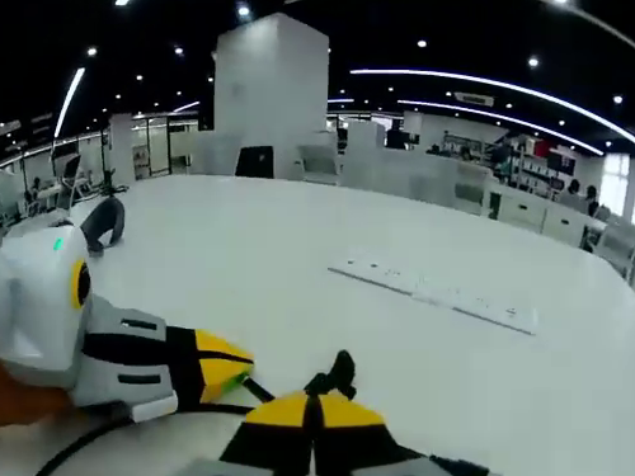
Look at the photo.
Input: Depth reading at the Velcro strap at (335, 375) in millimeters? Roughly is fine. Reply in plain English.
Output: Looks like 176 millimeters.
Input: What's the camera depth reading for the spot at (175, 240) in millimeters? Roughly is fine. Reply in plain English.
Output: Roughly 440 millimeters from the viewpoint.
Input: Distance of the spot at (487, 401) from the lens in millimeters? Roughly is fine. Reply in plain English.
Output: It's roughly 146 millimeters from the lens.
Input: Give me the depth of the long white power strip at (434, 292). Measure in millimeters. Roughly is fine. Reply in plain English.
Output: Roughly 302 millimeters.
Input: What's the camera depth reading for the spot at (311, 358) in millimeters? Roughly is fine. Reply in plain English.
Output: Roughly 200 millimeters.
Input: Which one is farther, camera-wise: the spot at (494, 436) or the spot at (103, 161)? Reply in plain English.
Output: The spot at (103, 161) lies farther out.
